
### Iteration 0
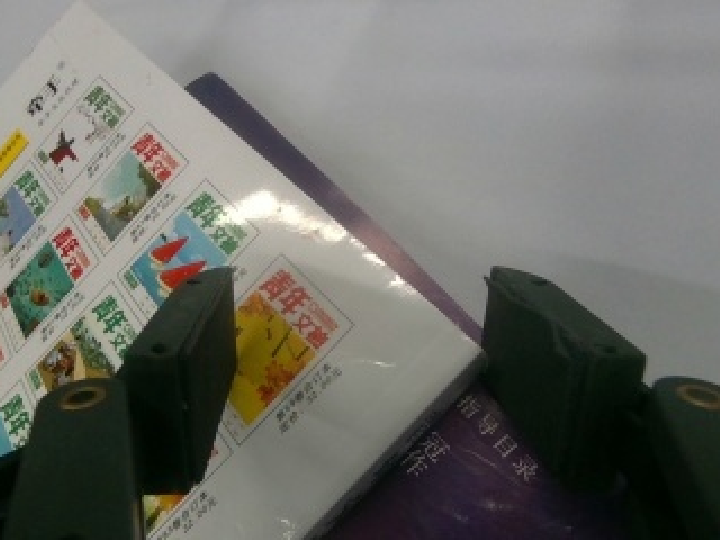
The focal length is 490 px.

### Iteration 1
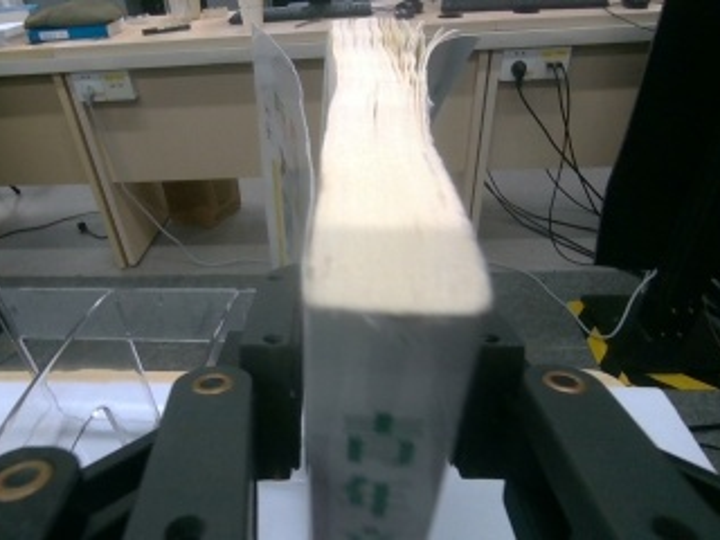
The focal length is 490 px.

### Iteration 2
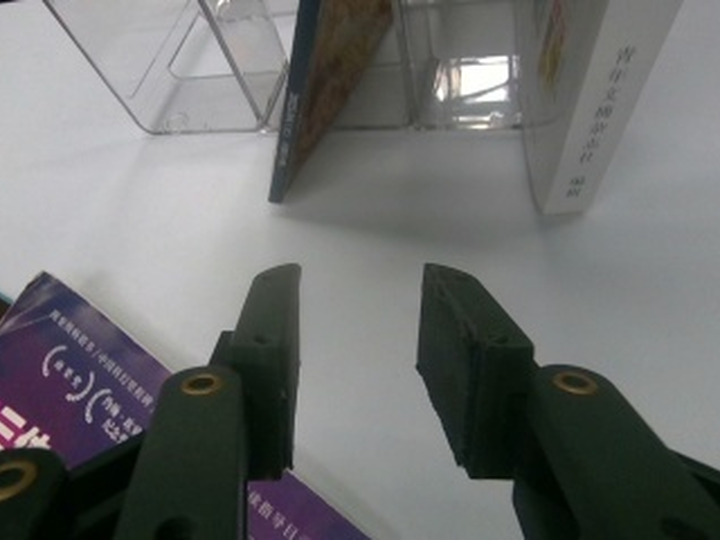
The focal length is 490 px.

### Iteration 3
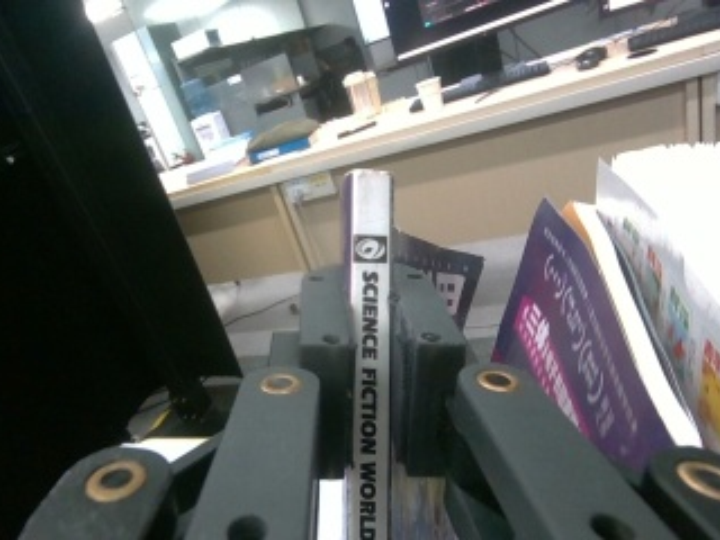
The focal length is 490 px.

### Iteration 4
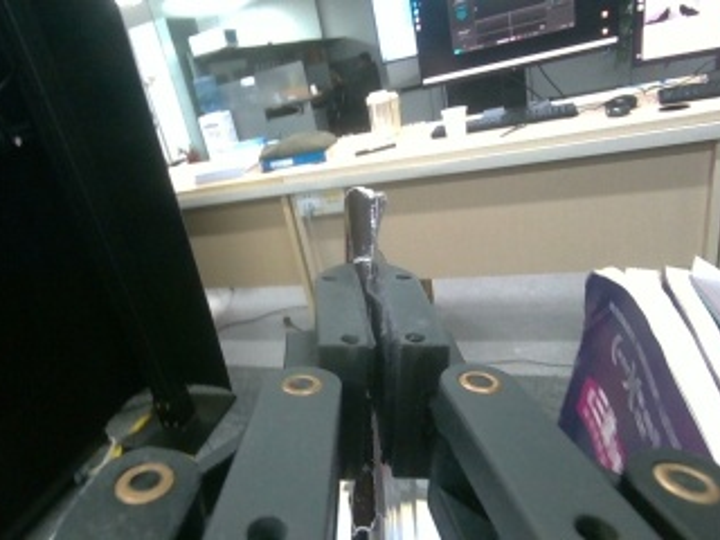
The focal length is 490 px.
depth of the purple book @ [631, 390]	210 mm.
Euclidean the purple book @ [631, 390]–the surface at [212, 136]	4644 mm.
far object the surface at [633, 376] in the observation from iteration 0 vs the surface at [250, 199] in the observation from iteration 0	The surface at [250, 199] in the observation from iteration 0.
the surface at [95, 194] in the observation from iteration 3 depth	1330 mm.
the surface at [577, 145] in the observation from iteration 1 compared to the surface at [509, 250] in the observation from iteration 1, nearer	The surface at [577, 145] in the observation from iteration 1.
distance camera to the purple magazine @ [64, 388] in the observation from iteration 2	181 mm.
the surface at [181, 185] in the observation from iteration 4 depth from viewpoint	1663 mm.
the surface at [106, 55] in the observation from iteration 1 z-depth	1218 mm.
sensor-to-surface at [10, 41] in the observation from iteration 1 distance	1269 mm.
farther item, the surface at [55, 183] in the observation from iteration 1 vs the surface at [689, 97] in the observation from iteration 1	The surface at [55, 183] in the observation from iteration 1.
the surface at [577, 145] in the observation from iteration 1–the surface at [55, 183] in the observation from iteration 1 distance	1564 mm.
